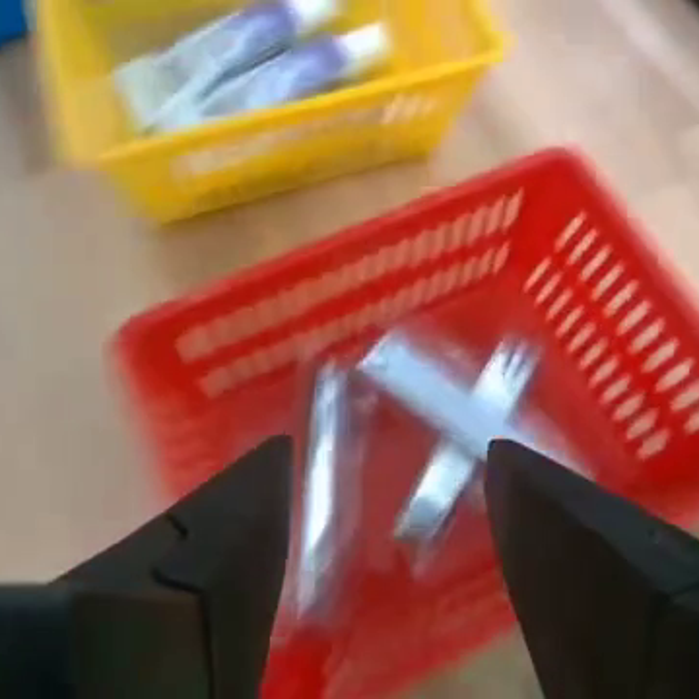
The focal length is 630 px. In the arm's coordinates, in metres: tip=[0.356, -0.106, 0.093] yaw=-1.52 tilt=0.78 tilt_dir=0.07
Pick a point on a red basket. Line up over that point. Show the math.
Red basket: at (610, 369)
Where the gripper would land: (380, 541)
Gap right in the picture ≈ 0.077 m
Gap up in the picture ≈ 0.053 m
Picture right, in the arm's axes = (cos(yaw), sin(yaw)) = (cos(-1.52), sin(-1.52)) = (0.051, -0.999)
Picture up, in the arm's axes = (-sin(yaw), cos(yaw)) = (0.999, 0.051)
Move = gap right × picture right + gap up × picture up = 0.077 × (0.051, -0.999) + 0.053 × (0.999, 0.051) = (0.057, -0.074) m
Goal = tip + move = (0.356, -0.106) + (0.057, -0.074) = (0.413, -0.180) m
Distance to move = √(0.057² + (-0.074)²) = 0.093 m
Lined up already (within 0.02 m)? 0.093 ≥ 0.02, so no
